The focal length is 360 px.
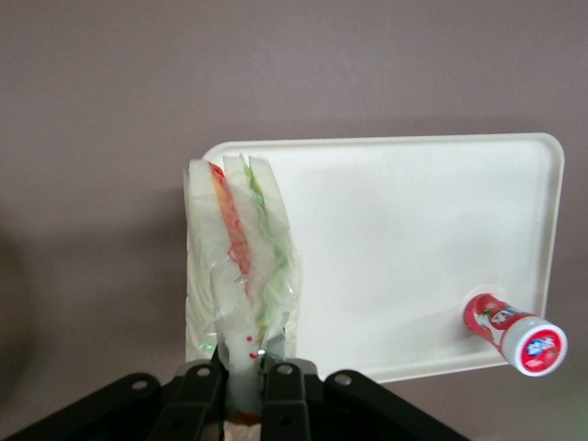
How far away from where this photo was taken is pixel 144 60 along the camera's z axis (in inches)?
12.10

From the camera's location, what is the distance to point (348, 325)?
0.390 metres

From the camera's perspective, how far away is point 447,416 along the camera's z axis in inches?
17.38

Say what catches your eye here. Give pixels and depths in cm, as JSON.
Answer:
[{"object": "sandwich", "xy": [240, 265], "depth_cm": 13.3}]

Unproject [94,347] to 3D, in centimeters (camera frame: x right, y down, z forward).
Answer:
(-20.2, 12.2, 35.3)

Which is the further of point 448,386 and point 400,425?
point 448,386

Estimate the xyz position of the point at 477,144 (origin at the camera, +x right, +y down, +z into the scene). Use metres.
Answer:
(0.189, -0.084, 0.371)

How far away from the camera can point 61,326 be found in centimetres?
34.3

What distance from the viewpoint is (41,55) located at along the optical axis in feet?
0.966

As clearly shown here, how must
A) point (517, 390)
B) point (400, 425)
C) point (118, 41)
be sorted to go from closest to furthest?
point (400, 425)
point (118, 41)
point (517, 390)

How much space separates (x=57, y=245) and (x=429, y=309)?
0.387 m

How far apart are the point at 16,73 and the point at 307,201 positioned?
27.0 centimetres

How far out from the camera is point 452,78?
1.161ft

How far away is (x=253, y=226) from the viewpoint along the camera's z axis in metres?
0.144

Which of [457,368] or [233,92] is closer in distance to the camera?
[233,92]

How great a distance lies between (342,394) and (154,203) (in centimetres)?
28.1

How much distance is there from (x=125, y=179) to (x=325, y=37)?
22.6 centimetres

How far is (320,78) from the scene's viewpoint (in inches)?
13.15
